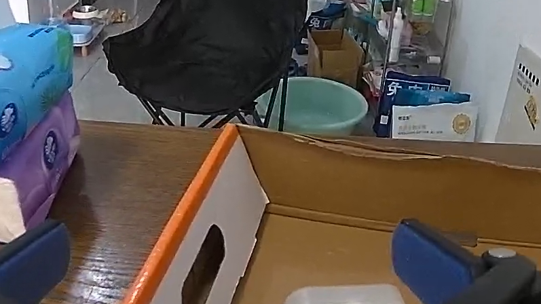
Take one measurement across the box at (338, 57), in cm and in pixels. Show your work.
True size ≈ 23.2 cm
Edge pixels: (309, 56), (362, 59)
Size in pixels = √((362 − 309)² + (59 − 56)²) = 53 px
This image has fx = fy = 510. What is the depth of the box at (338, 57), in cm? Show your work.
Depth = focal length × true size / size in pixels = 510 × 23.2 / 53 = 223.2 cm
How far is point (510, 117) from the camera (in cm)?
132.5
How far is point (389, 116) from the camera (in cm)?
160.4
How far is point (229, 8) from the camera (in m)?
1.615
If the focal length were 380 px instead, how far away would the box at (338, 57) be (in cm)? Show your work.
Depth = focal length × true size / size in pixels = 380 × 23.2 / 53 = 166.3 cm
